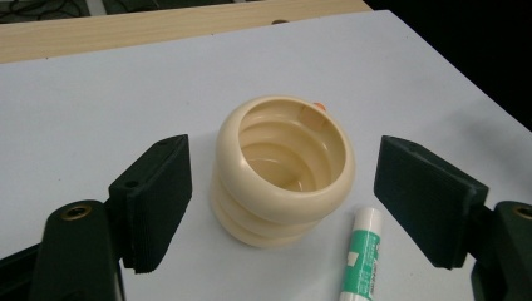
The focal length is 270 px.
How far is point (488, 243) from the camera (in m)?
0.068
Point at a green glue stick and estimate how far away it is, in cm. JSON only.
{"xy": [363, 256], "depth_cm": 23.4}
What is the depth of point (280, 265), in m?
0.236
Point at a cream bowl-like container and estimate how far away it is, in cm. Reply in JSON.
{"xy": [282, 171], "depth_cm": 27.1}
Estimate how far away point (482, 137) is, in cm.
38.9
